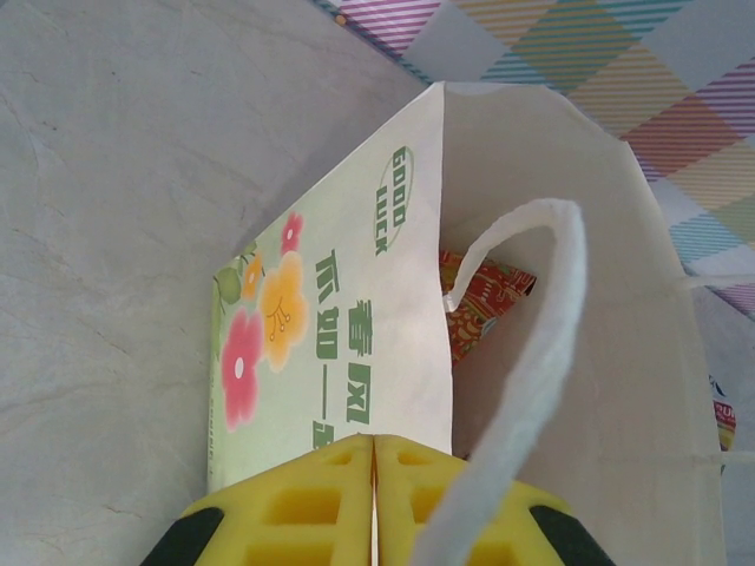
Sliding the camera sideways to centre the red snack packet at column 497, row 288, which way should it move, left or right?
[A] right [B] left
A
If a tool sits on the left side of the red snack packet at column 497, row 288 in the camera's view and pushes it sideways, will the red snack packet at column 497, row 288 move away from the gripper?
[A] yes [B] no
A
